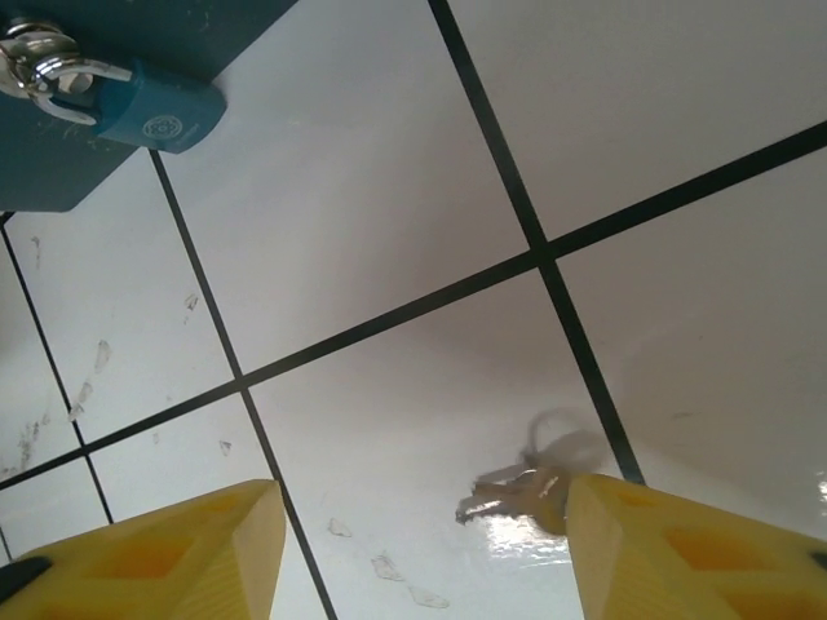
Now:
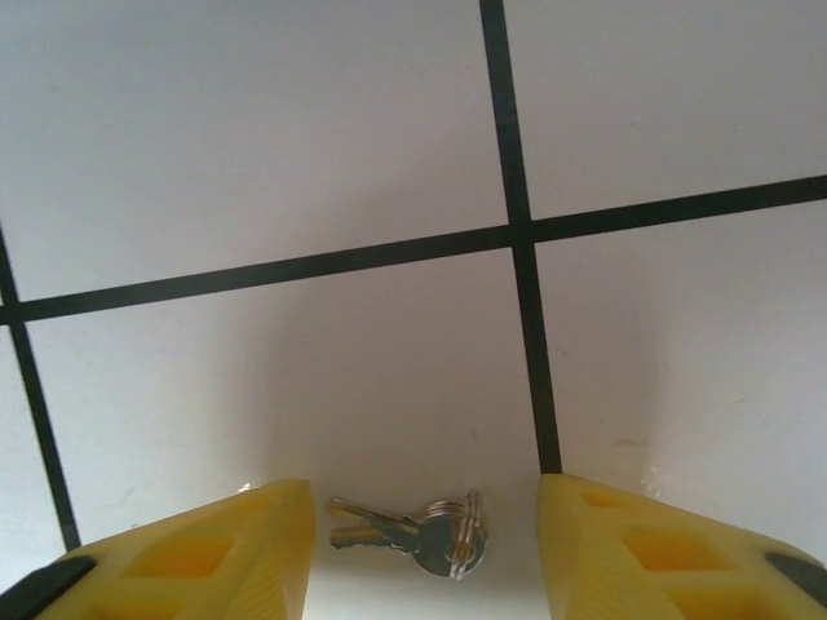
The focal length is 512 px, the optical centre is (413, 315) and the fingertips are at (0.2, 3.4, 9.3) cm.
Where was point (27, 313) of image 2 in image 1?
[247, 382]
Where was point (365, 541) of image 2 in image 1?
[482, 514]
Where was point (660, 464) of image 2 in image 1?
[718, 434]
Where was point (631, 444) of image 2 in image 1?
[687, 417]
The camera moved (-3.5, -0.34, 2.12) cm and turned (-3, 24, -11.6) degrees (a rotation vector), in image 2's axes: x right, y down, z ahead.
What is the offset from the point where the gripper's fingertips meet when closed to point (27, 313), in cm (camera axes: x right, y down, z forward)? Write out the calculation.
Same point in image 1: (247, 382)
Lens distortion: small
Corrected for the turn = (247, 382) rotated by (3, -24, 11.6) degrees = (-56, 299)
Shift in x = -56 - 27 = -83 px
Pixels from centre = -56 - 413 = -469 px
Depth = (focal length * move right - pixels from centre * move ahead) / shift = (512 * (-3.5) - (-469) * 2.12) / (-83) = (-1792 - (-994.28)) / (-83) = -797.72 / (-83) = 9.6 cm
Right of the camera = (x - centre x) * depth / focal length = (27 - 413) * 9.6 / 512 = -7.2 cm
Down from the camera = (y - centre y) * depth / focal length = (313 - 315) * 9.6 / 512 = 0.0 cm
From the fingertips = (right, down, depth) - fingertips = (-7.2, 0.0, 9.6) - (0.2, 3.4, 9.3) = (-7.4, -3.4, 0.3) cm
Would the fingertips close on that exact spot? no
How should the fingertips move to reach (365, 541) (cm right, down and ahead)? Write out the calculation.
Same point in image 1: (482, 514)
Lens distortion: small
Corrected for the turn = (482, 514) rotated by (3, -24, 11.6) degrees = (224, 480)
Shift in x = 224 - 365 = -141 px
Pixels from centre = 224 - 413 = -189 px
Depth = (focal length * move right - pixels from centre * move ahead) / shift = (512 * (-3.5) - (-189) * 2.12) / (-141) = (-1792 - (-400.68)) / (-141) = -1391.32 / (-141) = 9.9 cm
Right of the camera = (x - centre x) * depth / focal length = (365 - 413) * 9.9 / 512 = -0.9 cm
Down from the camera = (y - centre y) * depth / focal length = (541 - 315) * 9.9 / 512 = 4.4 cm
From the fingertips = (right, down, depth) - fingertips = (-0.9, 4.4, 9.9) - (0.2, 3.4, 9.3) = (-1.1, 1.0, 0.6) cm
Would the fingertips close on that exact spot? maybe
